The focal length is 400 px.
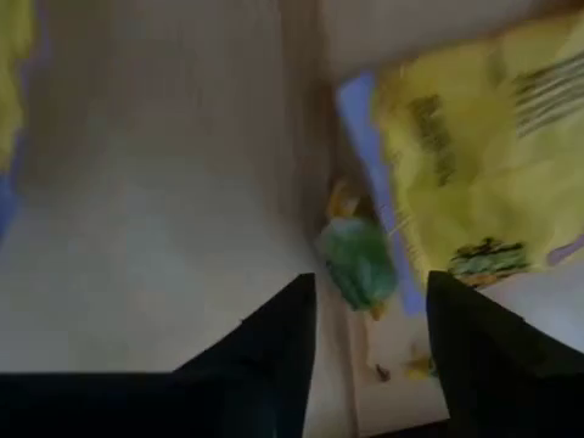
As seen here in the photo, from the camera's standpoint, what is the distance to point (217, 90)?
8.4cm

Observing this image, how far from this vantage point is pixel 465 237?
0.349ft

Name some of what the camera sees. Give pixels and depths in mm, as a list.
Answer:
- small green wrapped sweet (359,263): 108 mm
- yellow packet (504,145): 89 mm

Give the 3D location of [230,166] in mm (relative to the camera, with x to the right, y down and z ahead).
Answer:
(-14, -13, 96)

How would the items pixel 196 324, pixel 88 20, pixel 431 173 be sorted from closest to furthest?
pixel 88 20 → pixel 431 173 → pixel 196 324

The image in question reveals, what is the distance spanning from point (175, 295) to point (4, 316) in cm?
4.9

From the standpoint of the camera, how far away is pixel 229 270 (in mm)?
117

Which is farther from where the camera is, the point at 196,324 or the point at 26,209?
the point at 196,324

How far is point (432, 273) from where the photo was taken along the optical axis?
0.100 meters

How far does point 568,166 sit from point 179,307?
0.117 m

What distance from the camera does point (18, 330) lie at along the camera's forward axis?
12.4cm

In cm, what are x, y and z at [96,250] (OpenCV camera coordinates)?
(-5.1, 0.8, 10.8)

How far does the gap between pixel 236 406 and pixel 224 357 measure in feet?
0.054

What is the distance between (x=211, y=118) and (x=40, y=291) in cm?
7.2

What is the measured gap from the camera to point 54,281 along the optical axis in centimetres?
11.3

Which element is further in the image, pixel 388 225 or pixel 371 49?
pixel 388 225

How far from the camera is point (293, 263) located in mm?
118

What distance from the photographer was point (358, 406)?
0.590ft
